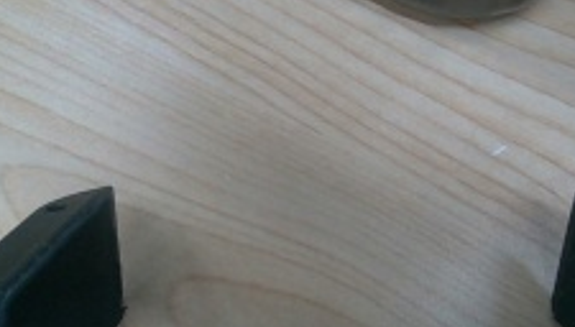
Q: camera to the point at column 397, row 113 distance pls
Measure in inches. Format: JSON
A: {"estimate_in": 4.8}
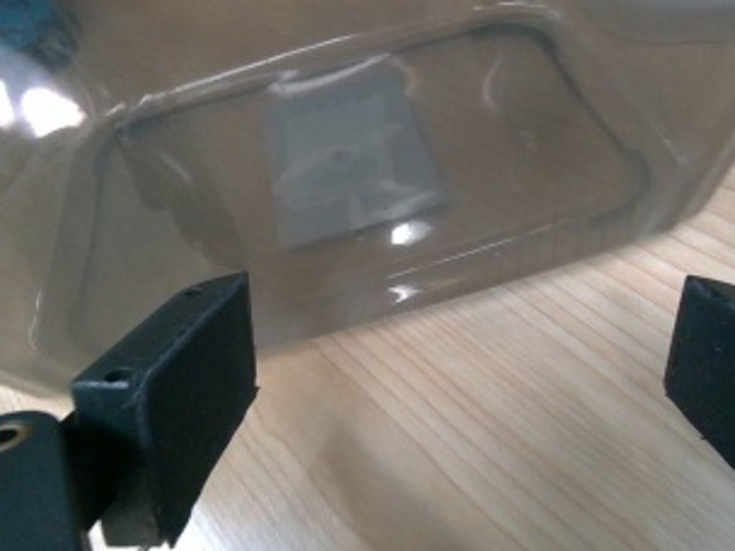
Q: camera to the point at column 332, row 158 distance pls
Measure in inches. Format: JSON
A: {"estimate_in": 7.0}
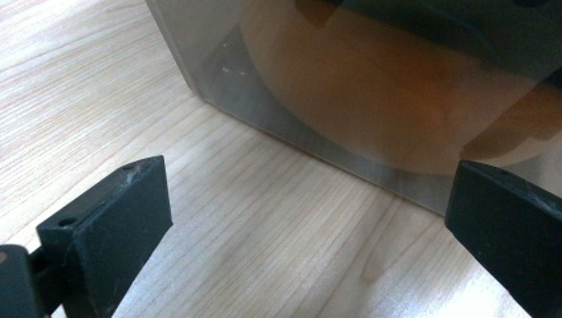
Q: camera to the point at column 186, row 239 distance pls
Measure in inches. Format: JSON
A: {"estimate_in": 5.0}
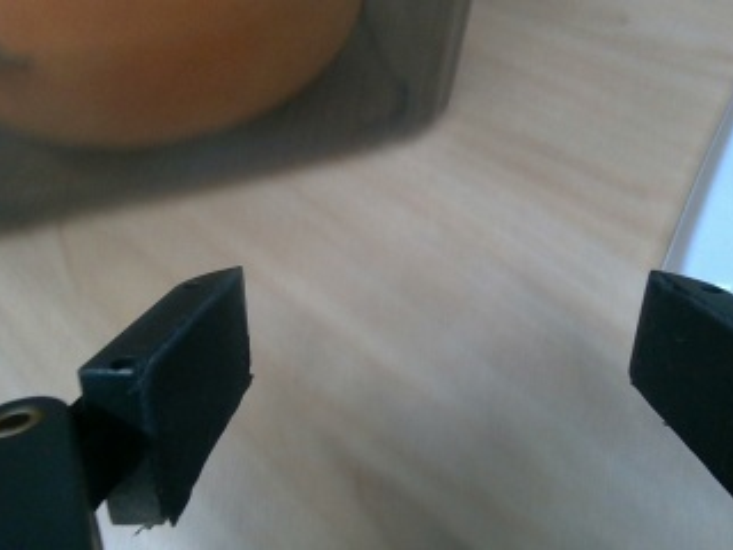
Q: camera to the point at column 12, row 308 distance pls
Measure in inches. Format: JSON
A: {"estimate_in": 6.0}
